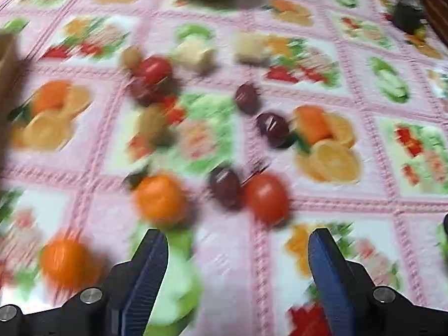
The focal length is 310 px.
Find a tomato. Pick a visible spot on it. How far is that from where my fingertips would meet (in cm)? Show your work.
Where the fingertips would meet: pixel (236, 235), depth ≈ 13.1 cm
Tomato: pixel (265, 194), depth ≈ 19.1 cm
Ahead = object depth - fingertip depth = 19.1 - 13.1 = 6.0 cm
Right of the fingertips ≈ 1.8 cm
Down from the fingertips ≈ -1.1 cm
Distance = √(ahead² + right² + down²) = √(6.0² + 1.8² + (-1.1)²) = 6.4 cm
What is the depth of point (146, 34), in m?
0.32
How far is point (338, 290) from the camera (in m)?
0.08
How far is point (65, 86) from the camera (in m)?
0.25
